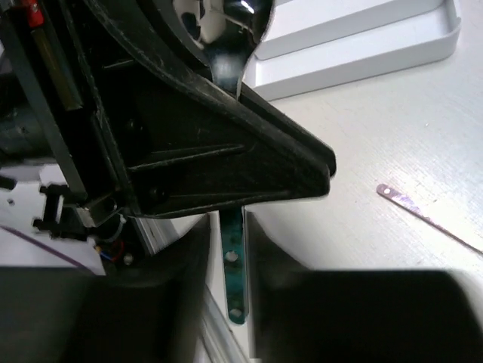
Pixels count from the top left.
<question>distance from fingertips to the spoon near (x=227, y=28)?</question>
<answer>It's 8.7 cm.</answer>
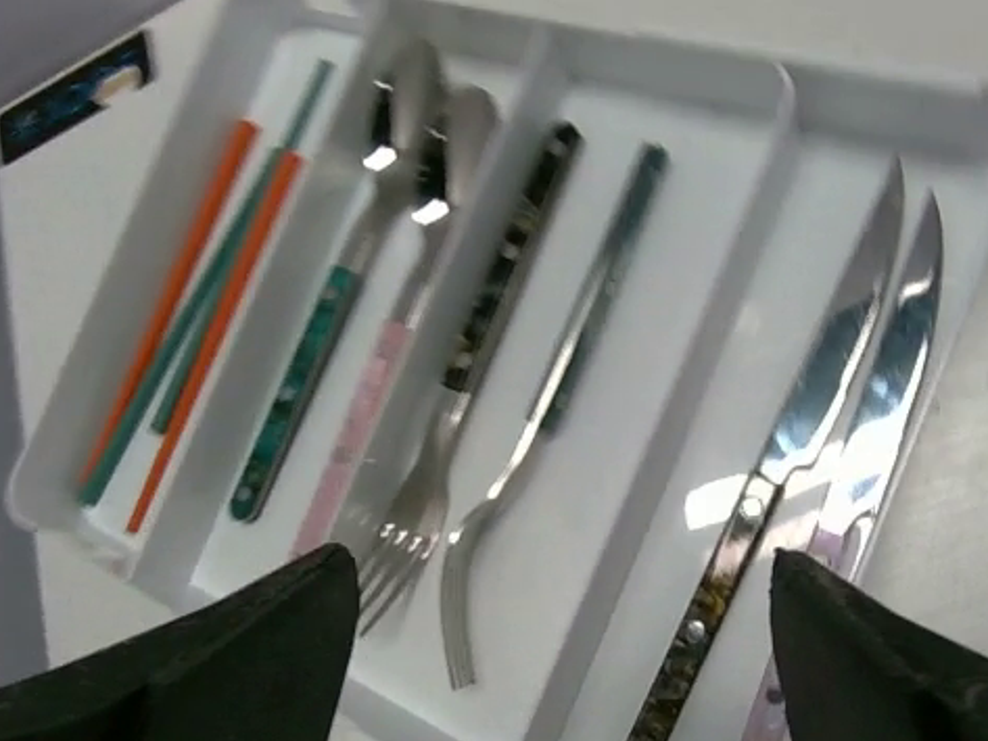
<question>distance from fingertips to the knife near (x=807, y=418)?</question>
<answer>It's 16.3 cm.</answer>
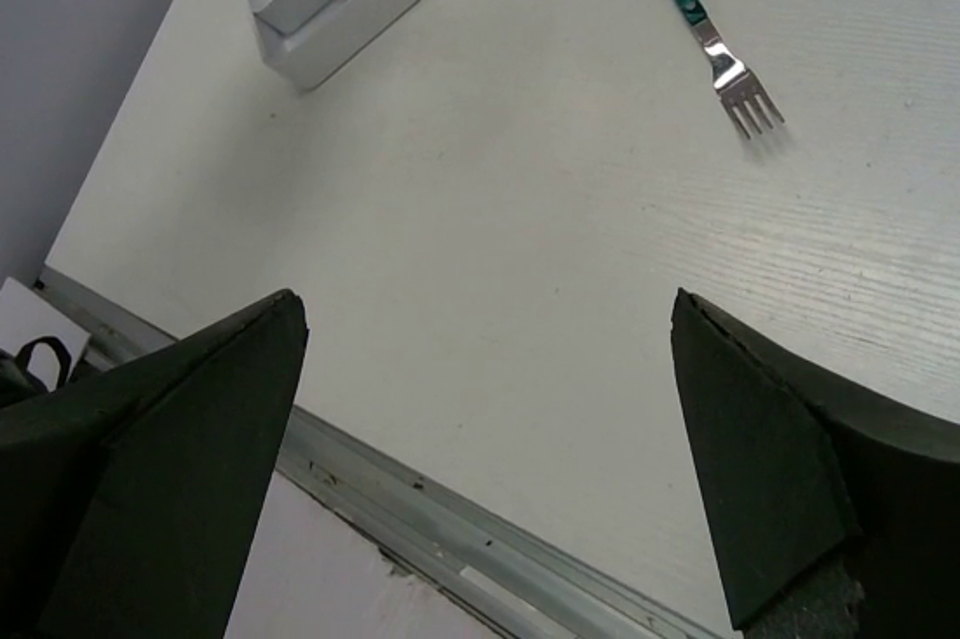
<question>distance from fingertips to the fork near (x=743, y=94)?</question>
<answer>It's 30.5 cm.</answer>
